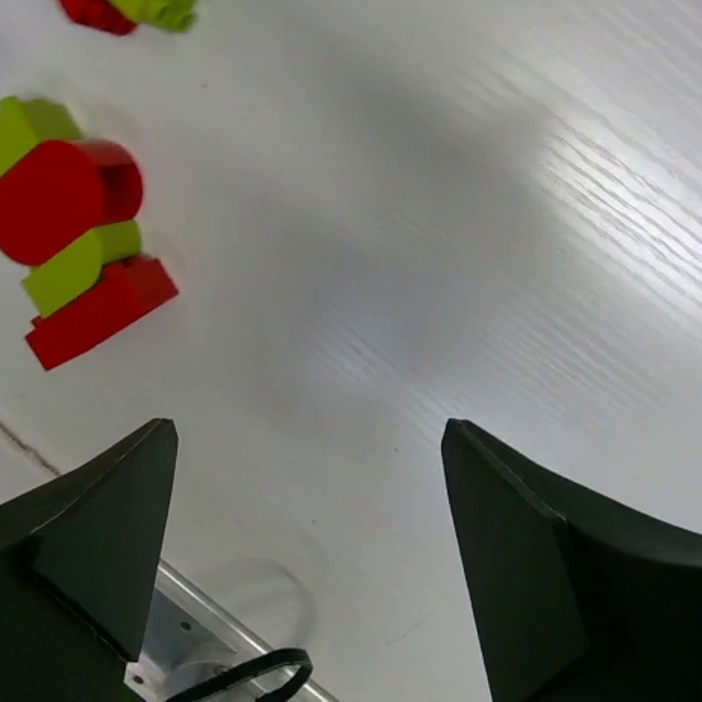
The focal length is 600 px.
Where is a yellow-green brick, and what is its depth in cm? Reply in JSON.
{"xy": [23, 125], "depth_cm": 23.3}
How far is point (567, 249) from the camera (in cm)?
22.0
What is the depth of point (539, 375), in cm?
23.7
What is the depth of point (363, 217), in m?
0.237
